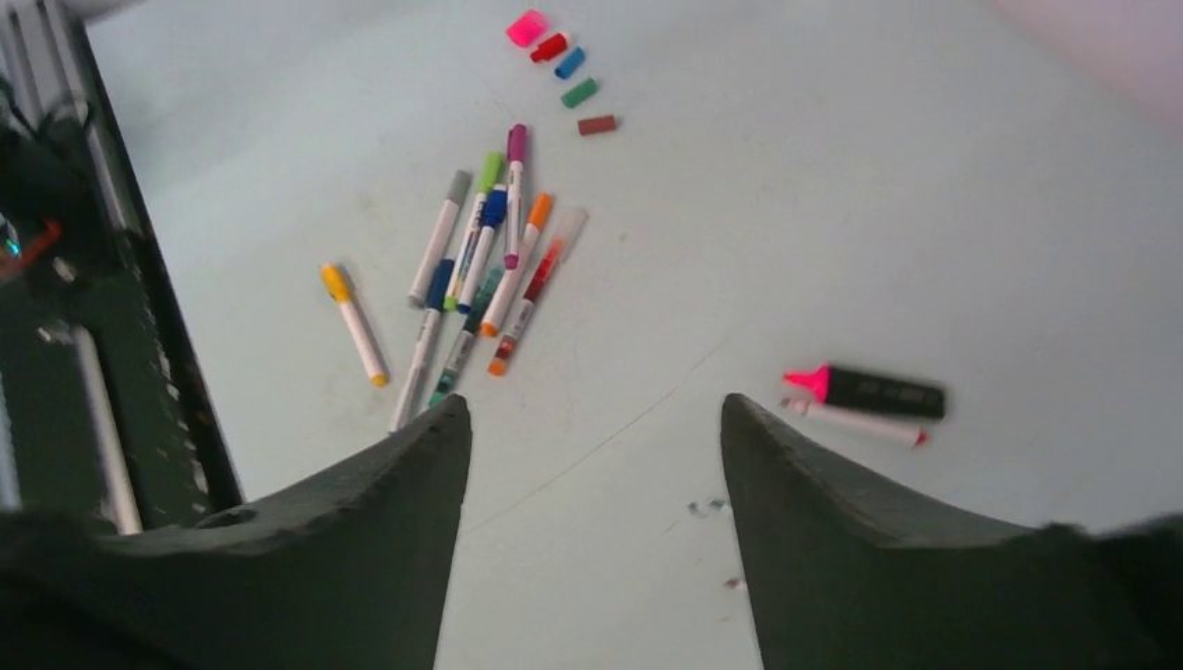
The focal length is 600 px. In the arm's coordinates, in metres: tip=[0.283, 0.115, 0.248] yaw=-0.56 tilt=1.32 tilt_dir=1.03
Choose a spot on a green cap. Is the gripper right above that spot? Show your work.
Green cap: pixel (490, 173)
Going straight down, the gripper lands at: (640, 531)
Error right in the picture ~ -0.108 m
Error up in the picture ~ 0.272 m
Picture right, in the arm's axes = (cos(yaw), sin(yaw)) = (cos(-0.56), sin(-0.56)) = (0.847, -0.531)
Picture up, in the arm's axes = (-sin(yaw), cos(yaw)) = (0.531, 0.847)
Move = error right * picture right + error up * picture up = -0.108 * (0.847, -0.531) + 0.272 * (0.531, 0.847) = (0.053, 0.288) m
Target = tip + move = (0.283, 0.115) + (0.053, 0.288) = (0.336, 0.403) m
Length of the move = sqrt(0.053**2 + 0.288**2) = 0.293 m
Lined up (within 0.02 m)? 0.293 >= 0.02, so no
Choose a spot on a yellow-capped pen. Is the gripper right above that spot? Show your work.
Yellow-capped pen: pixel (334, 279)
Going straight down, the gripper lands at: (640, 531)
Error right in the picture ~ -0.222 m
Error up in the picture ~ 0.183 m
Picture right, in the arm's axes = (cos(yaw), sin(yaw)) = (cos(-0.56), sin(-0.56)) = (0.847, -0.531)
Picture up, in the arm's axes = (-sin(yaw), cos(yaw)) = (0.531, 0.847)
Move = error right * picture right + error up * picture up = -0.222 * (0.847, -0.531) + 0.183 * (0.531, 0.847) = (-0.091, 0.273) m
Target = tip + move = (0.283, 0.115) + (-0.091, 0.273) = (0.192, 0.388) m
Length of the move = sqrt((-0.091)**2 + 0.273**2) = 0.288 m
Lined up (within 0.02 m)? 0.288 >= 0.02, so no
